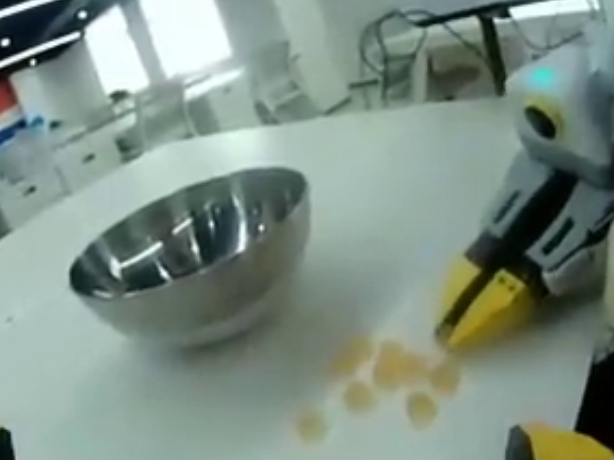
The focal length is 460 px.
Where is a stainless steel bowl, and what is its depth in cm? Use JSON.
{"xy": [192, 294], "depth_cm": 27.3}
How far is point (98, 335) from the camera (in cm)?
42.4
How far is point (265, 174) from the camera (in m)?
0.409
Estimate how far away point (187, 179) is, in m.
0.871
